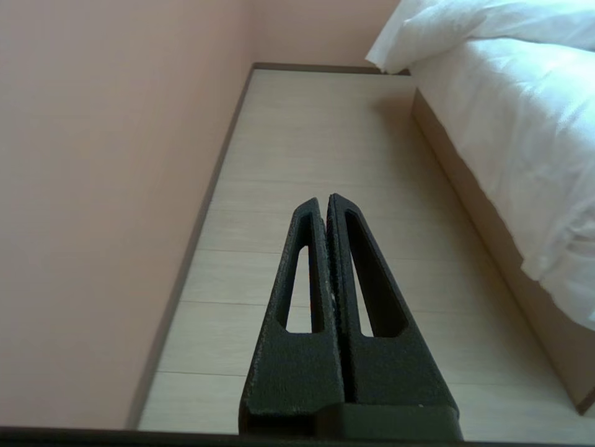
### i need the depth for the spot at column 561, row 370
85.1 cm.

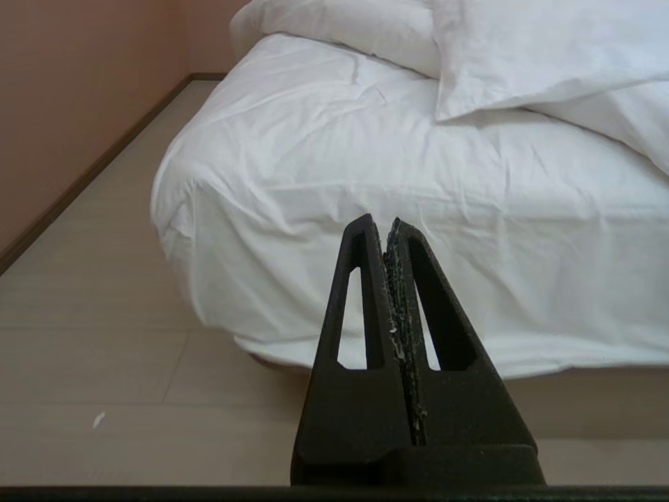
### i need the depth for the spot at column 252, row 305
56.2 cm.

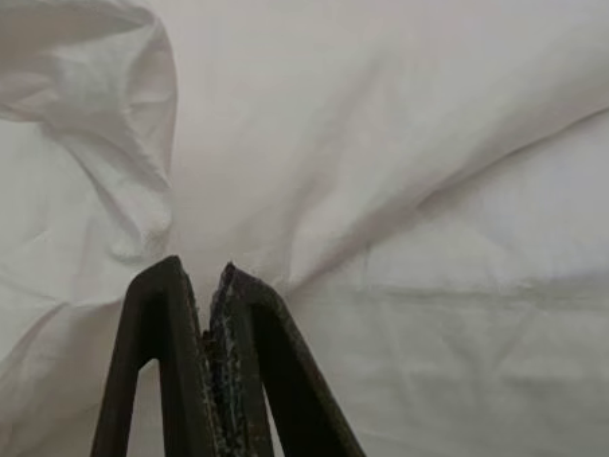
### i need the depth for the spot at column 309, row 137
41.2 cm.

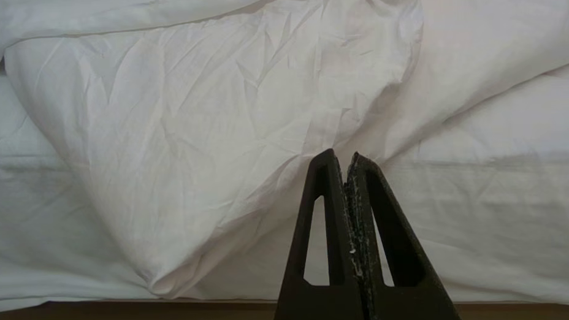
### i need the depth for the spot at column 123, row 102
37.0 cm.

